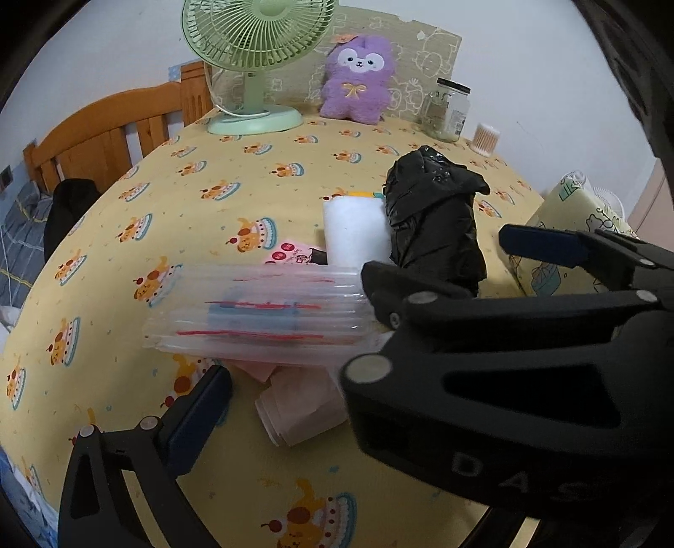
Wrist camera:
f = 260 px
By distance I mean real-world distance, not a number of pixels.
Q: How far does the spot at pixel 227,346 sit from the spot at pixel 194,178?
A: Approximately 22.3 centimeters.
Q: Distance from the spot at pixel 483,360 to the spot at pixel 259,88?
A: Somewhere around 48.2 centimeters.
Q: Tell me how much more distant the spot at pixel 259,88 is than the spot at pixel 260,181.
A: by 9.0 centimeters
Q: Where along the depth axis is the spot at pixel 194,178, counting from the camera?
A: Roughly 22.5 centimeters.
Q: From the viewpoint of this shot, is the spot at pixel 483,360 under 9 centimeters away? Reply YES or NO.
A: YES
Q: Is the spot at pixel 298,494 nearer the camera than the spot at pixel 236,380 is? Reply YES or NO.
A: YES
